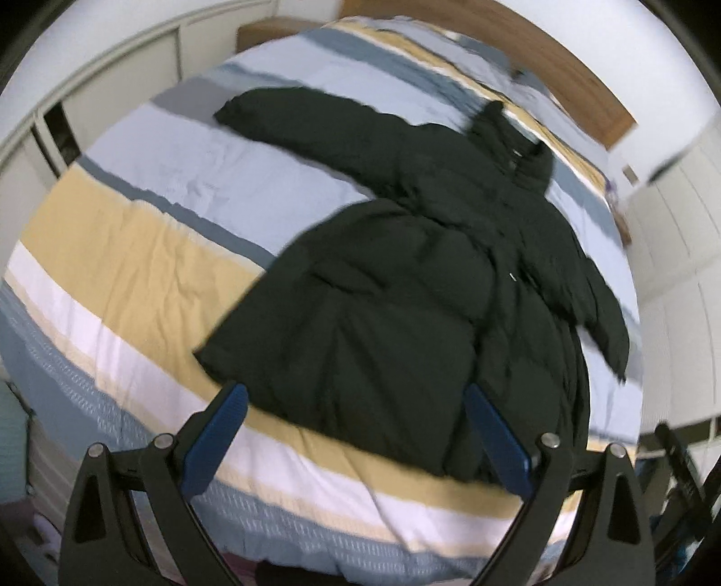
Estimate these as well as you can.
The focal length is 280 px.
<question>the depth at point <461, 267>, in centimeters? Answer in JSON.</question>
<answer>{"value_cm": 33.1}</answer>
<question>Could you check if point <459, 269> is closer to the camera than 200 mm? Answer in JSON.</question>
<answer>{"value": false}</answer>
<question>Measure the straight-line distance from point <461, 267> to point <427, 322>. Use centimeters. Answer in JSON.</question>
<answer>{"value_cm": 9.5}</answer>
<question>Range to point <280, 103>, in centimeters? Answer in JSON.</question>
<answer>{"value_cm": 39.1}</answer>
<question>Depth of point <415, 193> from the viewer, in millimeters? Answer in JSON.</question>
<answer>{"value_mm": 386}</answer>
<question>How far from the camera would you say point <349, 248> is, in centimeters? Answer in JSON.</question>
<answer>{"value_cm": 31.8}</answer>
